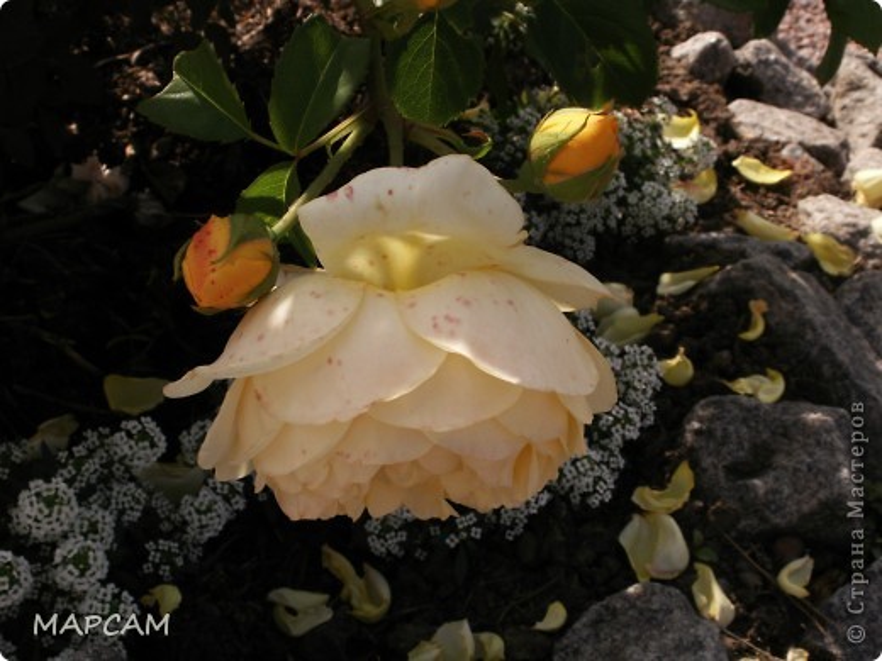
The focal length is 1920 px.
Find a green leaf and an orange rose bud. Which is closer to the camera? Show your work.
Green leaf: at (314, 82), depth ≈ 46.0 cm
Orange rose bud: at (229, 263), depth ≈ 39.6 cm
Depths: 39.6 < 46.0
Closer to the camera: orange rose bud
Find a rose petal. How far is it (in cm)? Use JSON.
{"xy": [413, 209], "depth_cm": 39.4}
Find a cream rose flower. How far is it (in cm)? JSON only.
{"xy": [409, 356], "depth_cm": 38.4}
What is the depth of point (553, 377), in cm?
38.7
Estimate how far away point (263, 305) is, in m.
0.400
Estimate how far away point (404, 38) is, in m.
0.470
